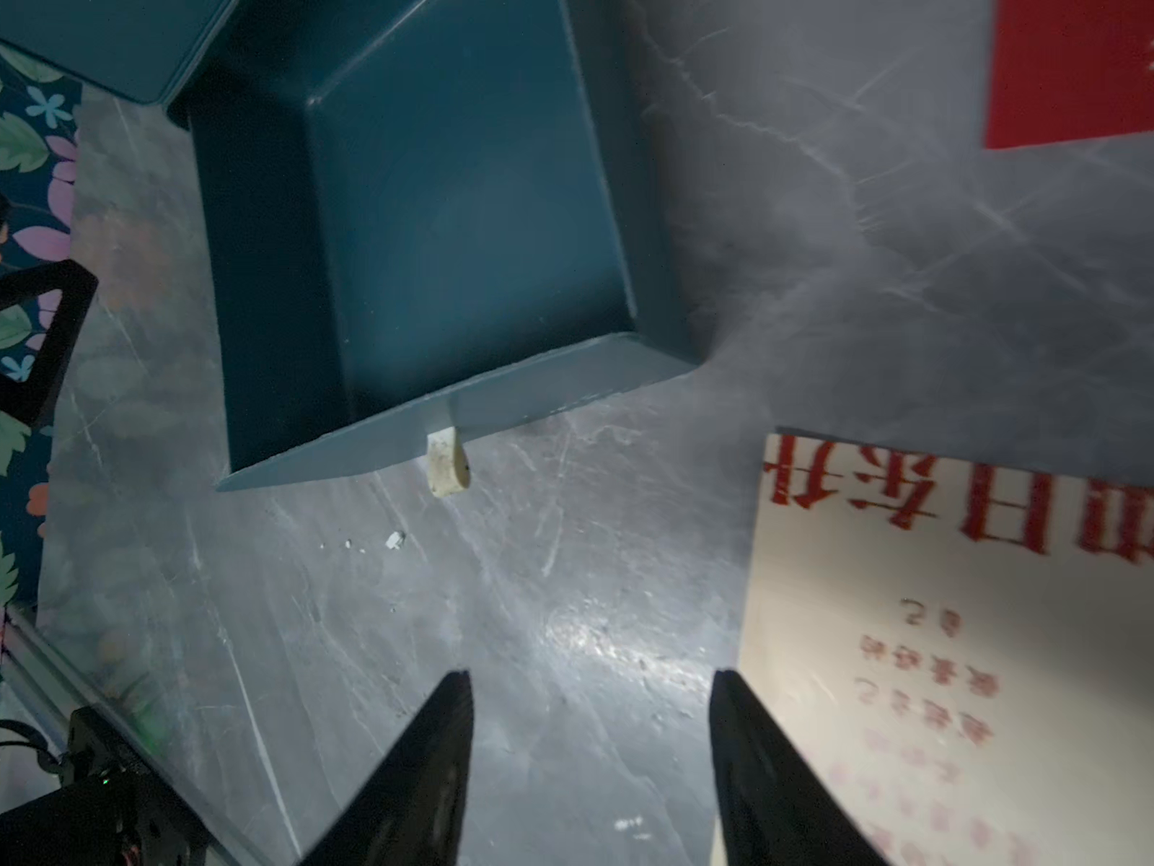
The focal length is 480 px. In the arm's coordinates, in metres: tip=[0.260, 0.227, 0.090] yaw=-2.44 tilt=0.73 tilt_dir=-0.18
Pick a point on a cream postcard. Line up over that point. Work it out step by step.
Cream postcard: at (972, 639)
Spot straight below the gripper: (687, 603)
Gap right in the image ≈ 0.077 m
Gap up in the image ≈ 0.001 m
Image right, in the arm's axes = (cos(yaw), sin(yaw)) = (cos(-2.44), sin(-2.44)) = (-0.764, -0.645)
Image up, in the arm's axes = (-sin(yaw), cos(yaw)) = (0.645, -0.764)
Move = gap right × image right + gap up × image up = 0.077 × (-0.764, -0.645) + 0.001 × (0.645, -0.764) = (-0.058, -0.050) m
Target = tip + move = (0.260, 0.227) + (-0.058, -0.050) = (0.202, 0.177) m
Distance to move = √((-0.058)² + (-0.050)²) = 0.077 m
Lined up before the move (within 0.02 m)? 0.077 ≥ 0.02, so no
